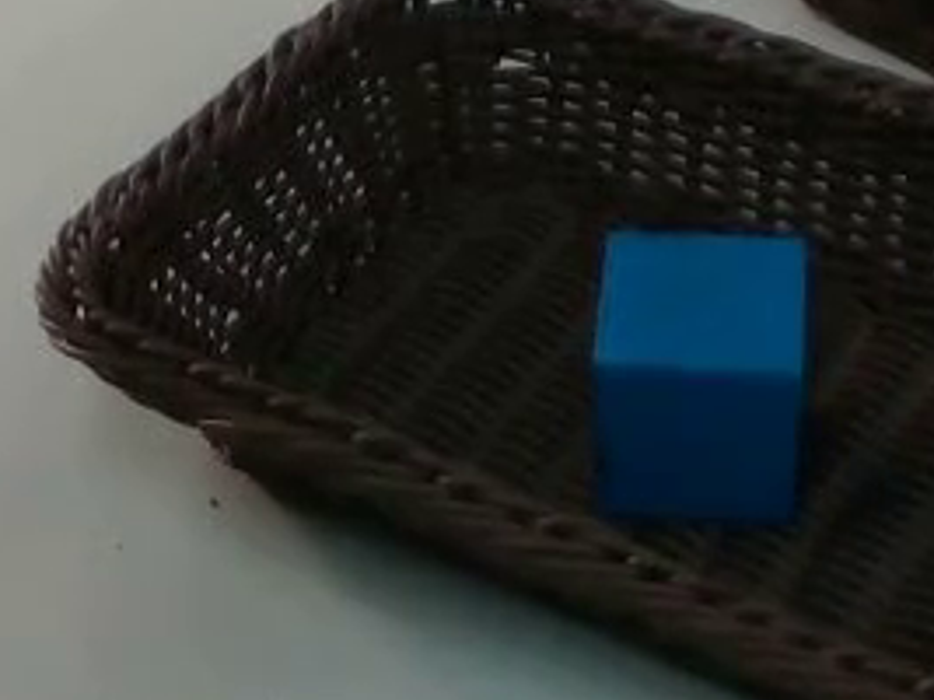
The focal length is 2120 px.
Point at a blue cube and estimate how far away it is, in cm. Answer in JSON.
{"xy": [704, 316], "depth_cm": 50.0}
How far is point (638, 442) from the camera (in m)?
0.508
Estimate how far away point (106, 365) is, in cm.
50.8
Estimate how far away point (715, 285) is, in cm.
50.7
